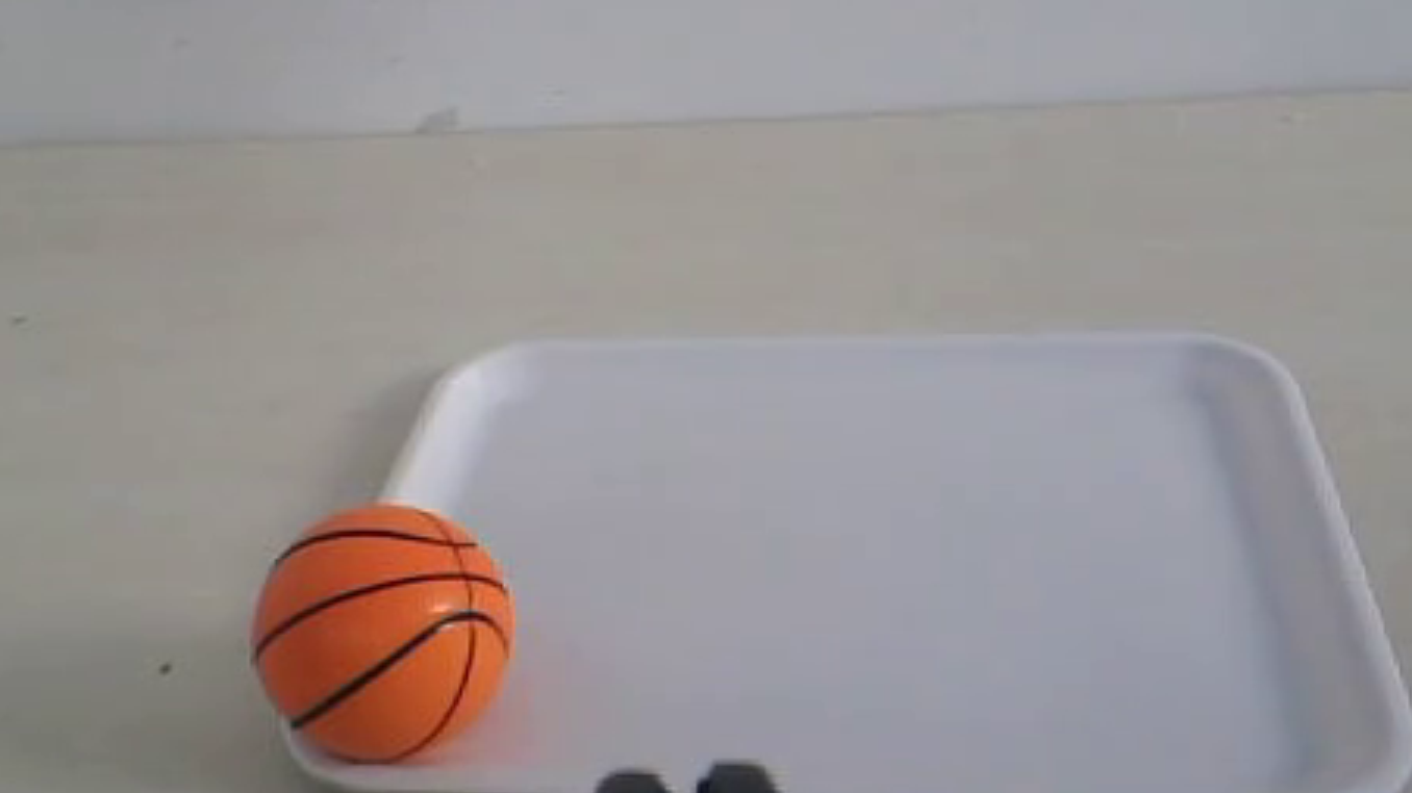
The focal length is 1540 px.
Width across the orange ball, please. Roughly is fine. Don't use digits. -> six centimetres
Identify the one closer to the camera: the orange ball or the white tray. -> the orange ball
